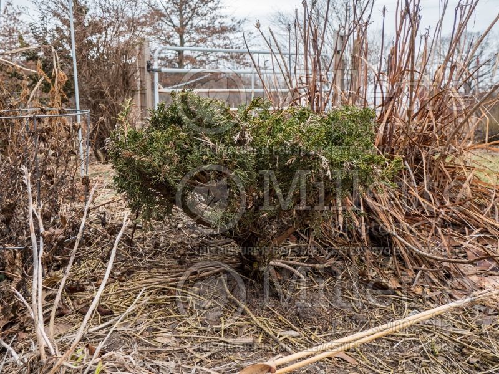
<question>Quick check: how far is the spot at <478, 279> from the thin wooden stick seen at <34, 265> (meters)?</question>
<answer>Approx. 1.436m</answer>
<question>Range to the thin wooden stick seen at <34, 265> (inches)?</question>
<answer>Approx. 61.8in</answer>
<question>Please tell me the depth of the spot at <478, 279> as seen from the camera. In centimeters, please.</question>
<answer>Approx. 216.6cm</answer>
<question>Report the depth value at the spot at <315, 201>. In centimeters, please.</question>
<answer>Approx. 177.8cm</answer>
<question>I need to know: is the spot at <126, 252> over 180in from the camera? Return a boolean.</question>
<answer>False</answer>
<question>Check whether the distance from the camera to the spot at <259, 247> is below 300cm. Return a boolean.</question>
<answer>True</answer>
